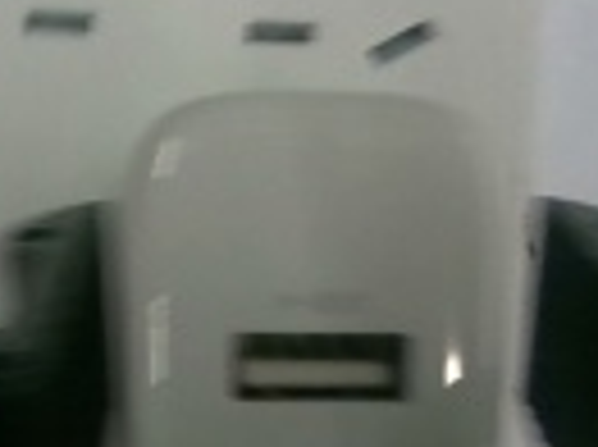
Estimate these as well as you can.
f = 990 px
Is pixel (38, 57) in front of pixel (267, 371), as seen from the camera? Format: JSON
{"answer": false}
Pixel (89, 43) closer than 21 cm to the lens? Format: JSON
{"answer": true}
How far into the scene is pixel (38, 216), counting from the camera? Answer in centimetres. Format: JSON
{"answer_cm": 11.4}
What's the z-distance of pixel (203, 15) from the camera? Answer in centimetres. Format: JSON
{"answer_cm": 11.5}
